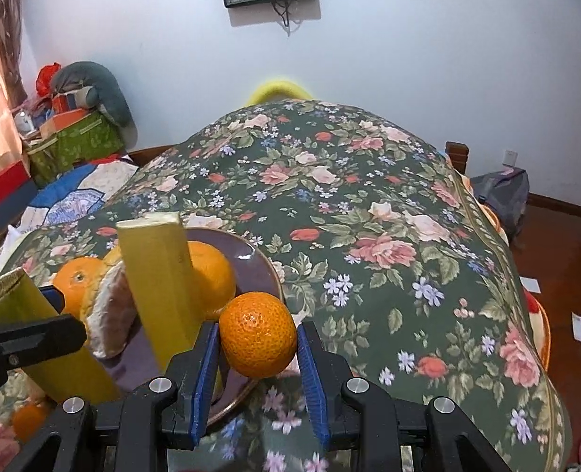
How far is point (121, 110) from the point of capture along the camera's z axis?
1.325 metres

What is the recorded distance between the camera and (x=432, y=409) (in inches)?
2.44

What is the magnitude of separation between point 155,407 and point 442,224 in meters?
0.326

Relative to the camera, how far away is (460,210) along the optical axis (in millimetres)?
365

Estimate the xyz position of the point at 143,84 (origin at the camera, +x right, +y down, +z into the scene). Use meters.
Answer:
(-0.773, -0.865, 1.306)

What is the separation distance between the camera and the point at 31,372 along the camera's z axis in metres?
0.085

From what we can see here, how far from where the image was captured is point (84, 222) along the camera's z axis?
1.088ft

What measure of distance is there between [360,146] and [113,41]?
1.587 metres

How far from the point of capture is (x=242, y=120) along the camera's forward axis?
540 mm

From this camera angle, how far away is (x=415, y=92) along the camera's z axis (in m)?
1.160

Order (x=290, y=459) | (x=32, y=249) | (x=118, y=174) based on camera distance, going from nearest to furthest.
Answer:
(x=290, y=459) < (x=32, y=249) < (x=118, y=174)

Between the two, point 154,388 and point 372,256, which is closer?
point 154,388

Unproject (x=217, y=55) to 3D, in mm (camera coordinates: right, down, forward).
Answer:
(-320, -888, 1191)

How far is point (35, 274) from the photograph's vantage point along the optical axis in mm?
236

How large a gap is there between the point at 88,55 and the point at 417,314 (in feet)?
6.486

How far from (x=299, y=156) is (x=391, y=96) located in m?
1.023

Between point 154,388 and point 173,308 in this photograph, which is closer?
point 154,388
